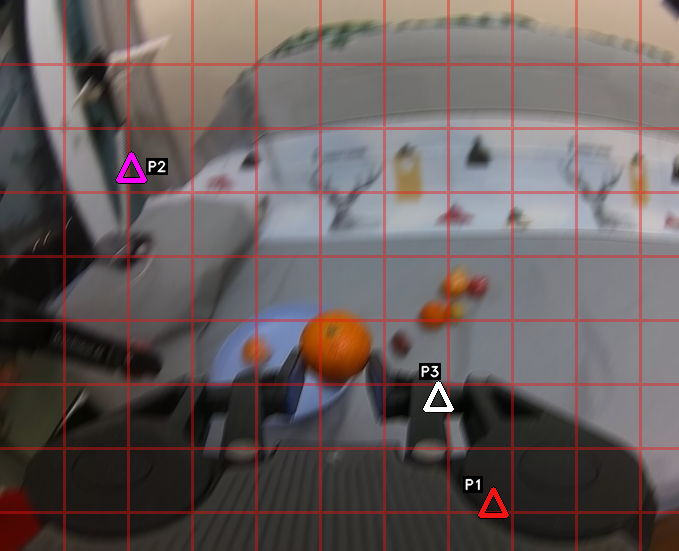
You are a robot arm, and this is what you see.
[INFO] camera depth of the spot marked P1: 40 mm
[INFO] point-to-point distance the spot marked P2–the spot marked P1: 1111 mm
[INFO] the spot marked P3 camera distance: 82 mm
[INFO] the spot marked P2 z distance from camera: 810 mm
